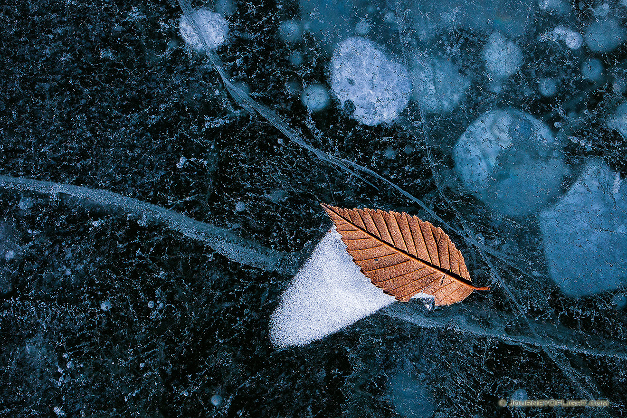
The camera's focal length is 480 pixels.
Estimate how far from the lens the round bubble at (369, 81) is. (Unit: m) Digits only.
0.19
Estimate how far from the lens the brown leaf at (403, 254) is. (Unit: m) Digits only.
0.18
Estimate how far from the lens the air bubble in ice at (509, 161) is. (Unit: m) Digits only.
0.19
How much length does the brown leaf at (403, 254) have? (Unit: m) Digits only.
0.07
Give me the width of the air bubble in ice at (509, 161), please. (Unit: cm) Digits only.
4
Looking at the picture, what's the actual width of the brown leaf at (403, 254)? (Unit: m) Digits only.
0.03
